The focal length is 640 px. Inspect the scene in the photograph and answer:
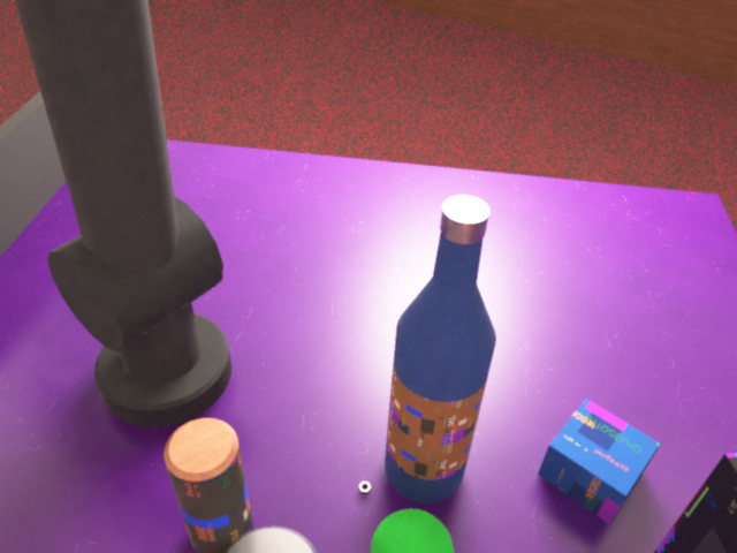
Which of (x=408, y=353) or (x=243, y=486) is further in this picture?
(x=243, y=486)

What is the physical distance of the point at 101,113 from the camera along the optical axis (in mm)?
424

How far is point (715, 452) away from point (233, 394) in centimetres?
48.7

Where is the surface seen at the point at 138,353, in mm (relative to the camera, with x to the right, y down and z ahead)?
(-214, 71, 599)

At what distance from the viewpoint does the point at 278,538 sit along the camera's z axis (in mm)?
519

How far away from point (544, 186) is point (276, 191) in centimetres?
40.2

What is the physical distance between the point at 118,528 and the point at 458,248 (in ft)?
1.280

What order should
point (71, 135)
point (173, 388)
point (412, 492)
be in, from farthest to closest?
point (173, 388) > point (412, 492) > point (71, 135)

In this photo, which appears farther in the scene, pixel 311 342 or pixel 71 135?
pixel 311 342

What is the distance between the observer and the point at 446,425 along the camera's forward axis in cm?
50.4

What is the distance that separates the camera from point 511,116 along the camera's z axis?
8.795 feet

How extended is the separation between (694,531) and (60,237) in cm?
78.3

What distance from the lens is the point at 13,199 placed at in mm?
829

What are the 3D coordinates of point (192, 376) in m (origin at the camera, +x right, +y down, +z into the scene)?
(-0.175, 0.099, 0.639)

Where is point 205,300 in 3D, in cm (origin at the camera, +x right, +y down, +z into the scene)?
(-19.5, 2.8, 76.9)

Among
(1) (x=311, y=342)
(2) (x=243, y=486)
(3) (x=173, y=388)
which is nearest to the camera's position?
(2) (x=243, y=486)

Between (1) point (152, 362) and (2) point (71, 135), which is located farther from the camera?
(1) point (152, 362)

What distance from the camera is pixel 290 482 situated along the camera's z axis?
1.951ft

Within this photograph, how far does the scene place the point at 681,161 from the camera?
245.5cm

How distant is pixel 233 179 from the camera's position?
962mm

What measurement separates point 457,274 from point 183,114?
7.933ft

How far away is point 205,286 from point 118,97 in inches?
8.31

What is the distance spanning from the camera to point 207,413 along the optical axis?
2.129 feet
